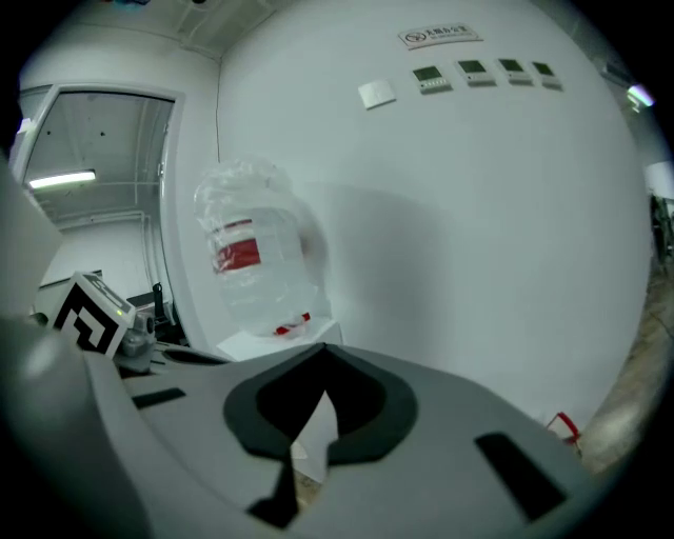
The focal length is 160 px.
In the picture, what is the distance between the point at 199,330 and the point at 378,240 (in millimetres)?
940

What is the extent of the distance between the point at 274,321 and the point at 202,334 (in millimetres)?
667

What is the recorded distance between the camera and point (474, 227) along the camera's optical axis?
0.26 meters

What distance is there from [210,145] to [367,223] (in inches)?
41.91

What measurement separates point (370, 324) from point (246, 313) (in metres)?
0.32

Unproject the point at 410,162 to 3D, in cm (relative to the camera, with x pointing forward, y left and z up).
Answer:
(29.7, -17.5, 23.9)

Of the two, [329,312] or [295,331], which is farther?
[329,312]

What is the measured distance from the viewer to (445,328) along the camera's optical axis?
32.3 centimetres

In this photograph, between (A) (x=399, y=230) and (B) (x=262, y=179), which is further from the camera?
(A) (x=399, y=230)

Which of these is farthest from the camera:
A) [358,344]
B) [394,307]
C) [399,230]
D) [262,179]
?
[358,344]

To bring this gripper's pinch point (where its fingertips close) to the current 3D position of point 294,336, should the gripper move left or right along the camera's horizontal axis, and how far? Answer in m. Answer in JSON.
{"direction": "left", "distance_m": 0.085}

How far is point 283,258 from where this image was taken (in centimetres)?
35.0

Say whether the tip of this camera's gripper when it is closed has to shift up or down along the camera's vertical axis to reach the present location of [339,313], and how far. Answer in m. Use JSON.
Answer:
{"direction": "down", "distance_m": 0.080}

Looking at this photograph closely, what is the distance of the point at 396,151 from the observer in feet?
1.00

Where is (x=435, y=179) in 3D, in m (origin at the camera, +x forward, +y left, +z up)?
(0.280, -0.222, 0.193)

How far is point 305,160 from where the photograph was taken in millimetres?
421

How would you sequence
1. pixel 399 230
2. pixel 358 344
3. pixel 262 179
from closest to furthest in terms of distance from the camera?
pixel 262 179, pixel 399 230, pixel 358 344

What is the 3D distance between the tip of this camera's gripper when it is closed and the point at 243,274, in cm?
27.7

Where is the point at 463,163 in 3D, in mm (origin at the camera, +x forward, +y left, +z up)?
(240, -276, 221)

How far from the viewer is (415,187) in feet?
1.00

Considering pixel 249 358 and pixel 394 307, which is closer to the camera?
pixel 249 358

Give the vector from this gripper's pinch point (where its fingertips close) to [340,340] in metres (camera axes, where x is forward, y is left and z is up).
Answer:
(0.374, -0.034, -0.174)

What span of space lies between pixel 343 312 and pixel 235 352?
1.034 ft

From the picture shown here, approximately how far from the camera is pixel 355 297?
0.43m

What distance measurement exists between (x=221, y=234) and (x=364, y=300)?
15.01 inches

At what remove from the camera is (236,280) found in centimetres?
31.6

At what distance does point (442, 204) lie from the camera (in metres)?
0.28
